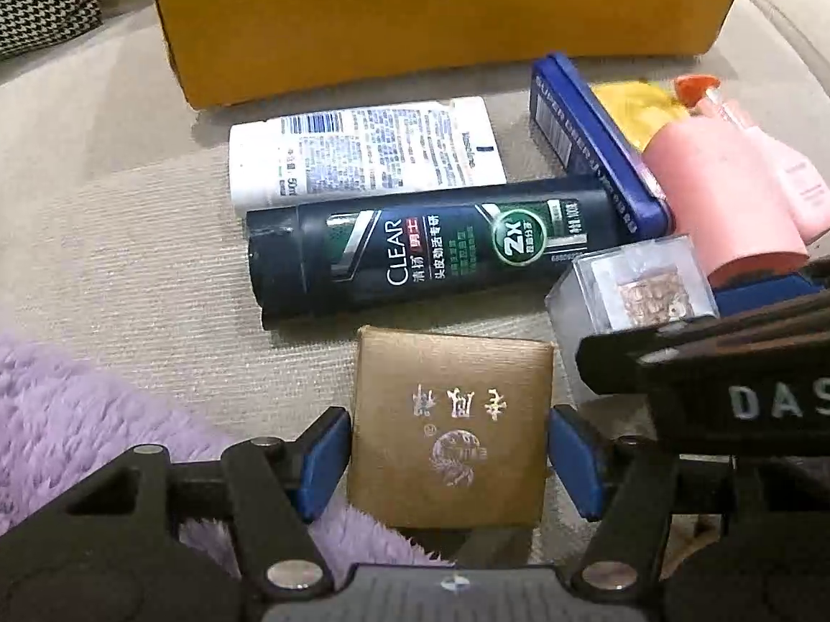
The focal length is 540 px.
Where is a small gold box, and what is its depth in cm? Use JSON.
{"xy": [452, 428], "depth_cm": 12.9}
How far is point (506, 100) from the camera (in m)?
0.248
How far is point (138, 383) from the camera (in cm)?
17.2
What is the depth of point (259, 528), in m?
0.068
